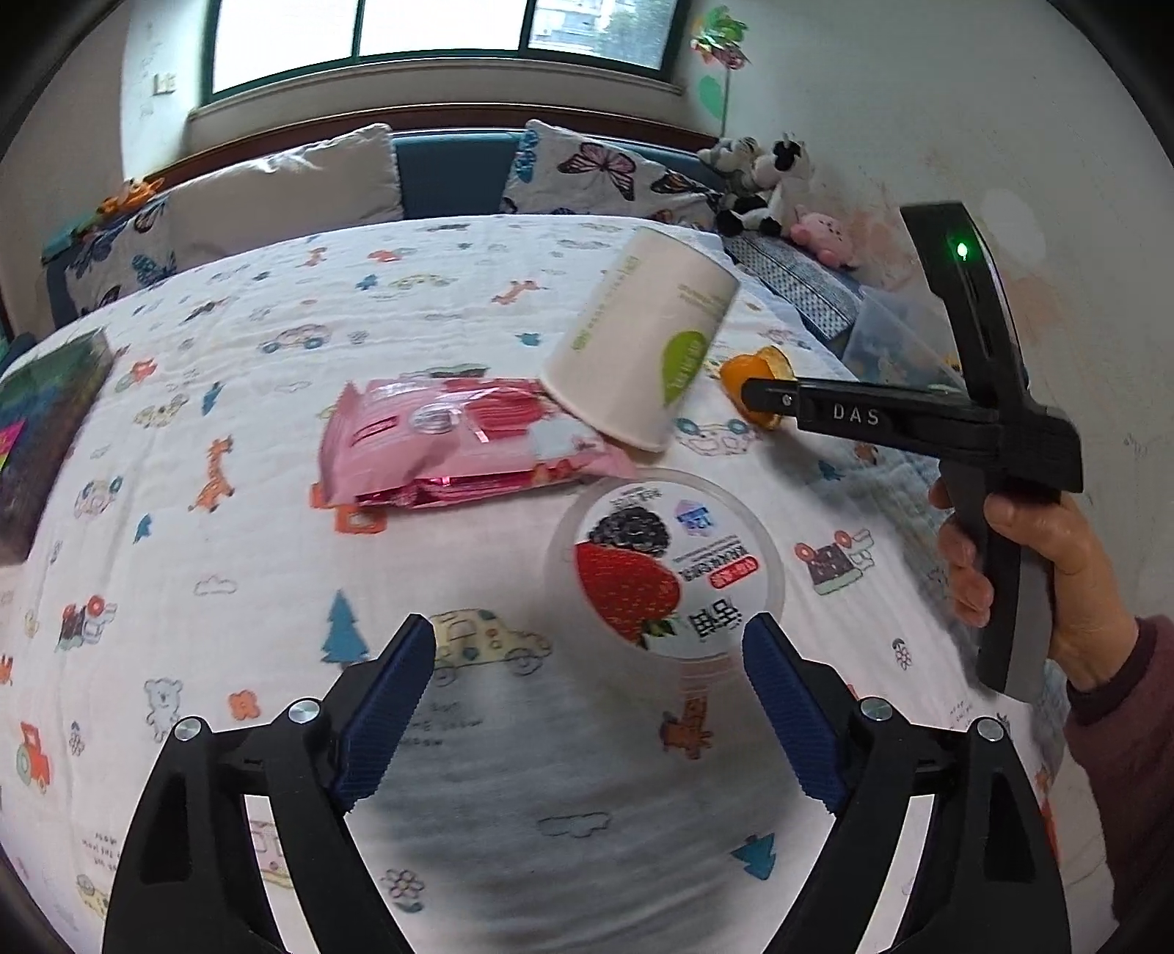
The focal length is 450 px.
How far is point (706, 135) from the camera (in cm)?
122.1
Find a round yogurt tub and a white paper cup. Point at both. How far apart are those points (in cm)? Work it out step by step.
Round yogurt tub: pixel (662, 568), depth ~ 15.5 cm
White paper cup: pixel (621, 369), depth ~ 17.3 cm
Offset across the image ~ 7.6 cm
Depth offset = 17.3 - 15.5 = 1.8 cm
Straight-line distance = sqrt(offset across the image**2 + depth offset**2) = sqrt(7.6**2 + 1.8**2) = 7.8 cm
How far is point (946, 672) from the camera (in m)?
0.16
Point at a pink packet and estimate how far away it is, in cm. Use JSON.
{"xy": [409, 442], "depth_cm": 15.6}
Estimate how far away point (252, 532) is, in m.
0.15
